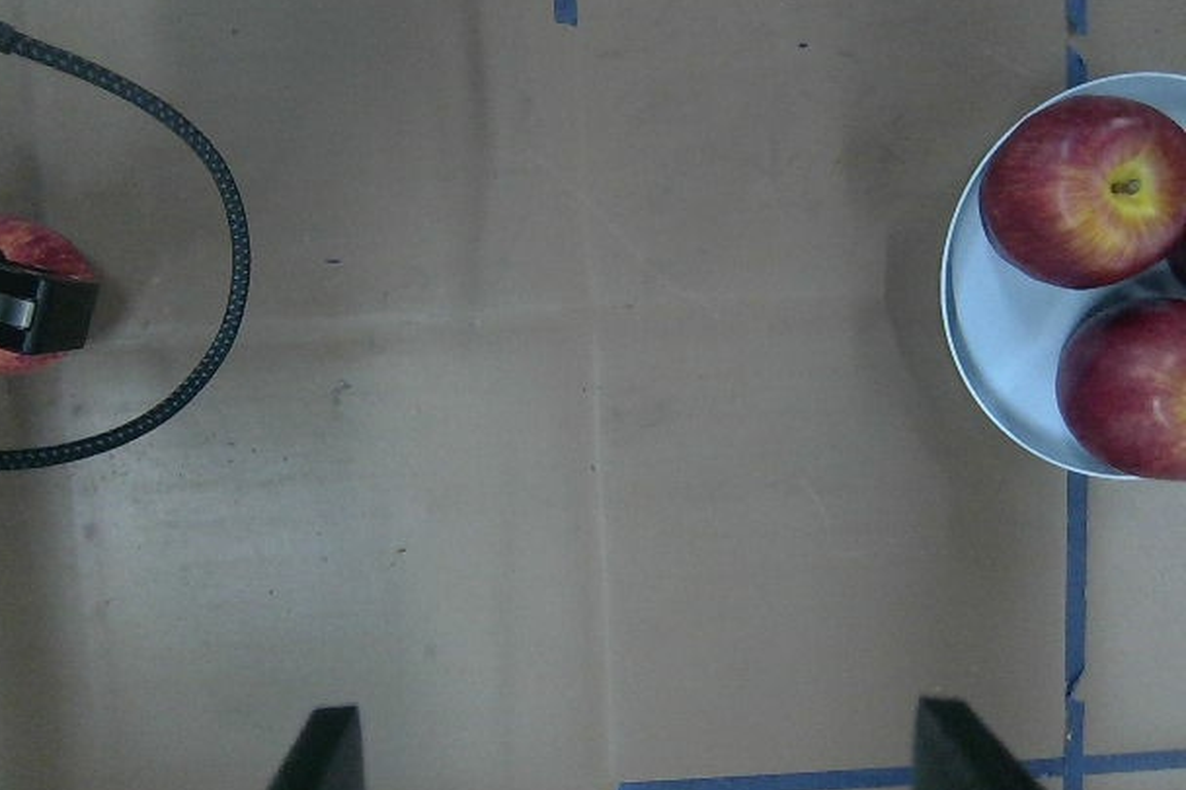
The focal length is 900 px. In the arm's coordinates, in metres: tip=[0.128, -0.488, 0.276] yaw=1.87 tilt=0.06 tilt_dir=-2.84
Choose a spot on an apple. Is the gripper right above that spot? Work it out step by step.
Apple: at (1083, 188)
Where the gripper would land: (594, 499)
Offset right in the image ≈ 0.192 m
Offset up in the image ≈ 0.129 m
Image right, in the arm's axes = (cos(yaw), sin(yaw)) = (cos(1.87), sin(1.87)) = (-0.295, 0.956)
Image up, in the arm's axes = (-sin(yaw), cos(yaw)) = (-0.956, -0.295)
Move = offset right × image right + offset up × image up = 0.192 × (-0.295, 0.956) + 0.129 × (-0.956, -0.295) = (-0.180, 0.145) m
New position = tip + move = (0.128, -0.488) + (-0.180, 0.145) = (-0.052, -0.343) m
Distance to move = √((-0.180)² + 0.145²) = 0.231 m
Lined up (within 0.02 m)? 0.231 ≥ 0.02, so no
